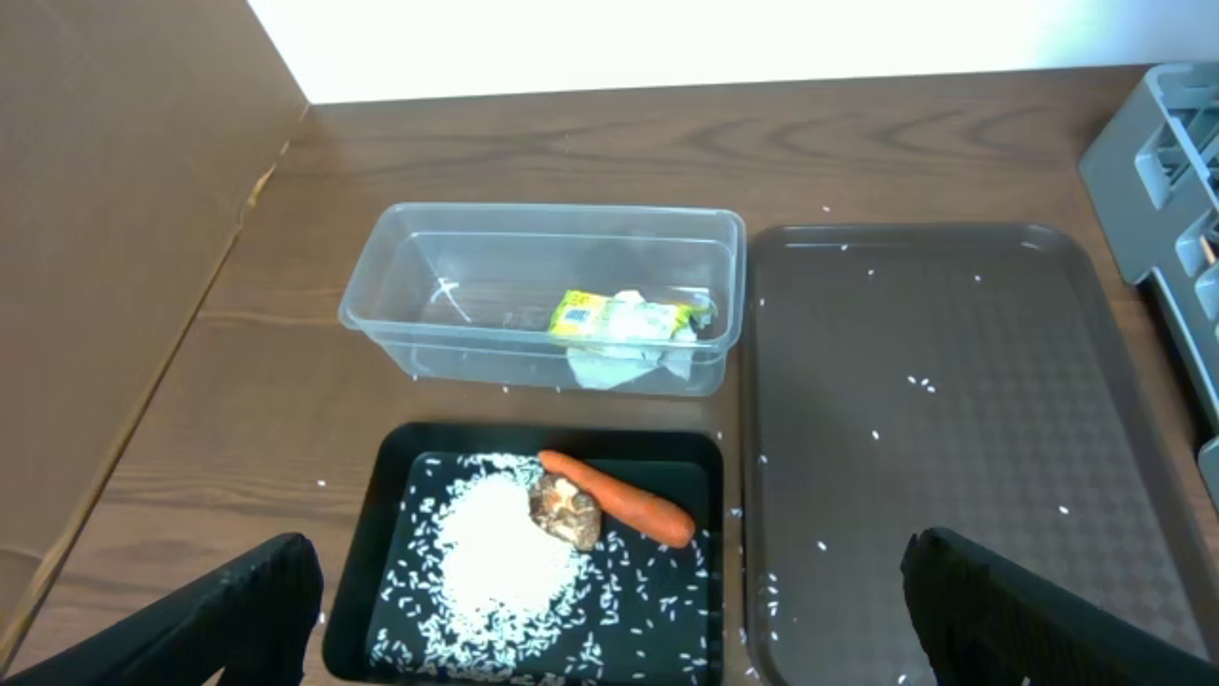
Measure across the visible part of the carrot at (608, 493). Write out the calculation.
True size ≈ 13.0 cm
Edge pixels: (542, 460), (692, 535)
Apparent size = √((692 − 542)² + (535 − 460)²) = 168 px
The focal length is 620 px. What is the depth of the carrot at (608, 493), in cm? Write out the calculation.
Distance from the camera = focal length × true size / apparent size = 620 × 13.0 / 168 = 48.0 cm
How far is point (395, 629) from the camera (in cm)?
45.2
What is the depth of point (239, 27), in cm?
70.2
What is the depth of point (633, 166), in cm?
68.2
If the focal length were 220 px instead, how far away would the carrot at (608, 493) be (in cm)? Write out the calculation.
Distance from the camera = focal length × true size / apparent size = 220 × 13.0 / 168 = 17.0 cm
